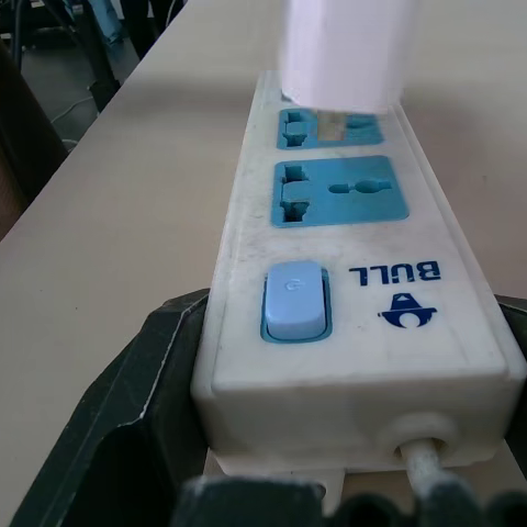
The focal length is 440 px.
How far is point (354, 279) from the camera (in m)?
0.083
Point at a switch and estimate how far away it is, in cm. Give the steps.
Position in the image: (293, 307)
Opposite edges: (265, 300), (324, 300)
Size in pixels = 324 - 265 = 59 px
Actual size ≈ 1.0 cm
Depth = focal length · actual size / size in pixels = 440 · 1.0 / 59 = 7.5 cm
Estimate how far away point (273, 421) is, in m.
0.072
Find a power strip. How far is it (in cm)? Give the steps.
Position in the image: (357, 337)
Opposite edges: (216, 265), (509, 329)
Size in pixels = √((509 - 216)² + (329 - 265)²) = 300 px
Actual size ≈ 5.5 cm
Depth = focal length · actual size / size in pixels = 440 · 5.5 / 300 = 8.1 cm
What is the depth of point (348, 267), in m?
0.085
